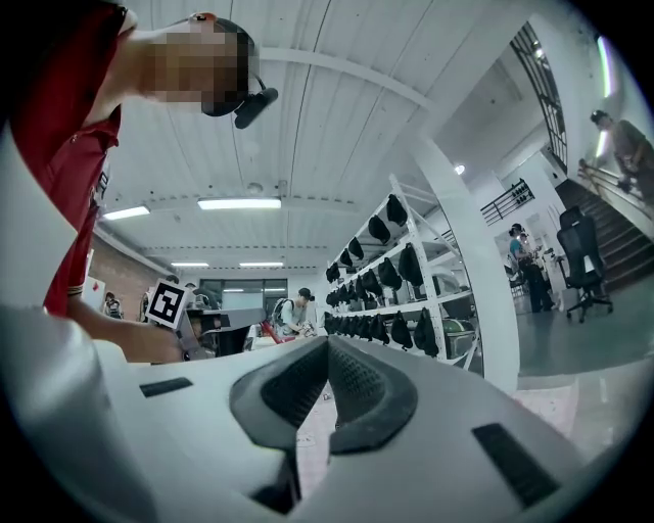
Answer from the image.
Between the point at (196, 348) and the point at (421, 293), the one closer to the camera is the point at (196, 348).
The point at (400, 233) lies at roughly 1.77 m from the camera.
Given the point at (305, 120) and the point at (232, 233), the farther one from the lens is the point at (232, 233).
